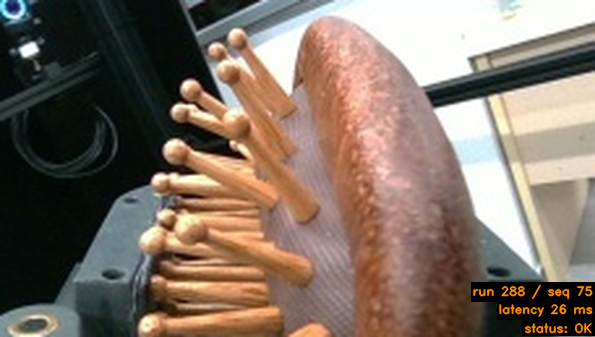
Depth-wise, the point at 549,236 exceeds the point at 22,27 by 0.7 ft.
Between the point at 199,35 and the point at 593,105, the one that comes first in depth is the point at 593,105.
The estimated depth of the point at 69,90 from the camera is 4.6 ft.
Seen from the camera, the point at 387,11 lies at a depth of 4.5 ft.
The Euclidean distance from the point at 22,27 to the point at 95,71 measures 0.7 ft.
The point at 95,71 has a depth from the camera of 4.7 ft.
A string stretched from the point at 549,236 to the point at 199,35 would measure 3.6 ft.
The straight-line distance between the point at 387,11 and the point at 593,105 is 1.6 ft.
